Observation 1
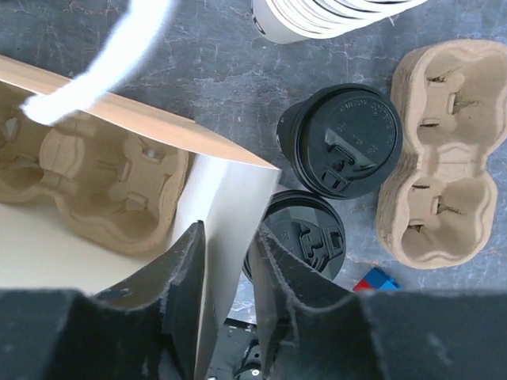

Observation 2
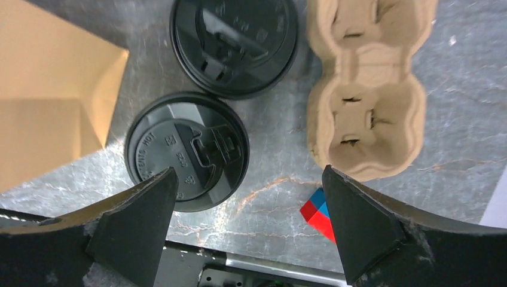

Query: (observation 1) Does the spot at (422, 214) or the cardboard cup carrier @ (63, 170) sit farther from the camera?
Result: The spot at (422, 214).
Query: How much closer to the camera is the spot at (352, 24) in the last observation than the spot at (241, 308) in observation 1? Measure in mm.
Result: 152 millimetres.
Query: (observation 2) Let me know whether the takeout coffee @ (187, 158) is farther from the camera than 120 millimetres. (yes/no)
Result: Yes.
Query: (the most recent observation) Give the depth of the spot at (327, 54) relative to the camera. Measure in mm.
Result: 233 millimetres.
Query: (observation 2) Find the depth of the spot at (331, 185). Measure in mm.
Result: 135 millimetres.
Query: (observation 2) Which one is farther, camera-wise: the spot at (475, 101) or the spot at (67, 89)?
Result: The spot at (475, 101).
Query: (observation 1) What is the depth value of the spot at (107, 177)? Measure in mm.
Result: 278 millimetres.
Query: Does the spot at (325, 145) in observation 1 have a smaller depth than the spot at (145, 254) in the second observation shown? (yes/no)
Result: No.
